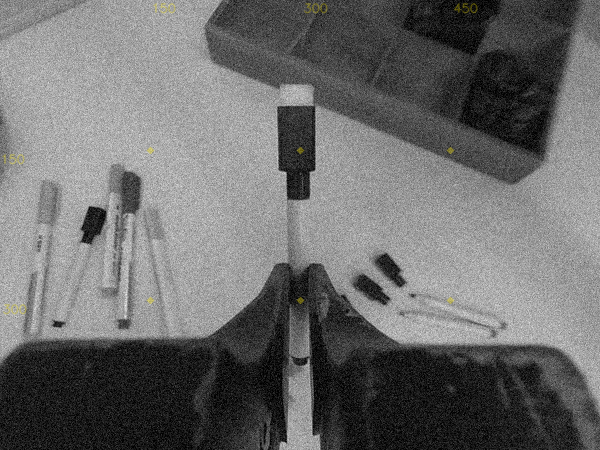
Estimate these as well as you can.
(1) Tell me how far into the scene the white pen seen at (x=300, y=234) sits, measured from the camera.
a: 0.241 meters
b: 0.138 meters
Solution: b
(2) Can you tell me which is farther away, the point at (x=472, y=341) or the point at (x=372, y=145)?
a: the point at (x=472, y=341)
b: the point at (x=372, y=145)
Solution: b
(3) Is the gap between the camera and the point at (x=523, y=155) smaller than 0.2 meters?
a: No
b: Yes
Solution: a
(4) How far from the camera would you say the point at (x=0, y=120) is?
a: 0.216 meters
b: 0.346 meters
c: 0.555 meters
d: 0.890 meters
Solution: b
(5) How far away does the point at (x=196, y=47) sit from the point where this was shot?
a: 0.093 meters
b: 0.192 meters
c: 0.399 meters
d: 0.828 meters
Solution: c
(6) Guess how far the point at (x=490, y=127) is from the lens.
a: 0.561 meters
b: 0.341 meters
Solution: b
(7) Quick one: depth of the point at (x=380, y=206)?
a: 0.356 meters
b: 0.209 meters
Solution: a
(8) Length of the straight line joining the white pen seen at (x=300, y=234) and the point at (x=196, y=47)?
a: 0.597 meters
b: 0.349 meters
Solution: b
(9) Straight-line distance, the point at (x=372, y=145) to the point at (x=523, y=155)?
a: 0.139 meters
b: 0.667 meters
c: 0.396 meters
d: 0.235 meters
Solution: a
